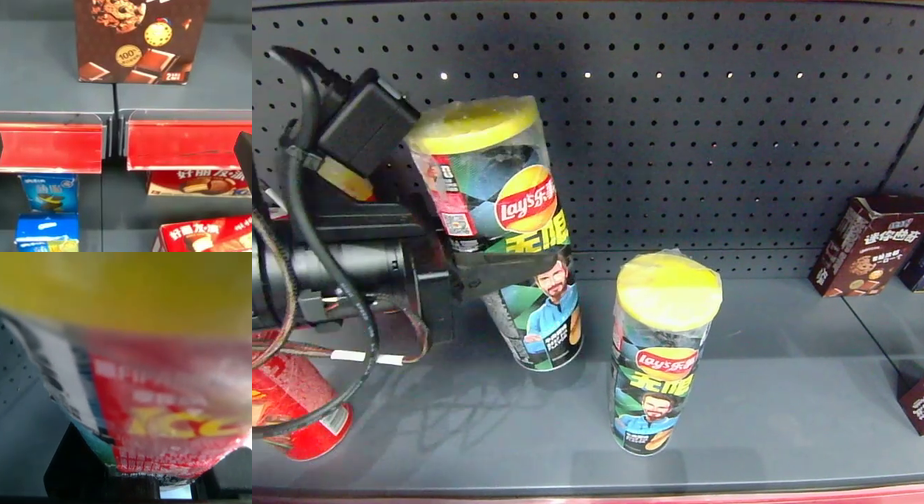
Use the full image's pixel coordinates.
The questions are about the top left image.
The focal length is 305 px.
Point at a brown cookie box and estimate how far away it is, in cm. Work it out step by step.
Pixel: (142, 29)
Edge pixels: (76, 33), (200, 33)
Span in pixels = 200 - 76 = 124 px
Real span ≈ 9.0 cm
Depth = focal length · real span / span in pixels = 305 · 9.0 / 124 = 22.1 cm
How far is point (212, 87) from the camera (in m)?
0.249
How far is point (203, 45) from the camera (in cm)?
28.6
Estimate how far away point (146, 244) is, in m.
0.570
